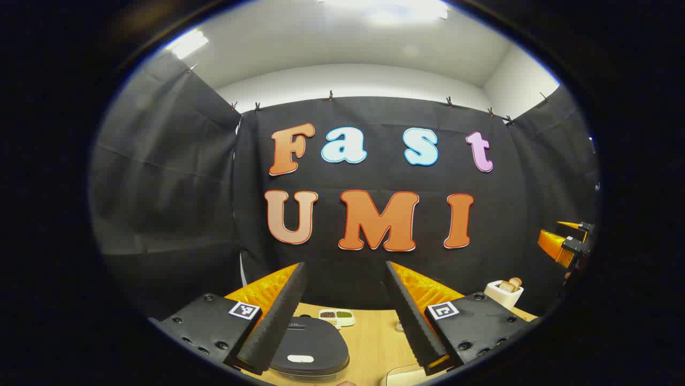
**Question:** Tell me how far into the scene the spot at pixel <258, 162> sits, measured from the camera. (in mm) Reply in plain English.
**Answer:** The depth is 966 millimetres.

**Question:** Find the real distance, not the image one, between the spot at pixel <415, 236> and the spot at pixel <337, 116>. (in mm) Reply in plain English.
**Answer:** Around 809 millimetres.

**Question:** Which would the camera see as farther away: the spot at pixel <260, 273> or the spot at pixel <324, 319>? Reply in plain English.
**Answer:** My answer is the spot at pixel <260, 273>.

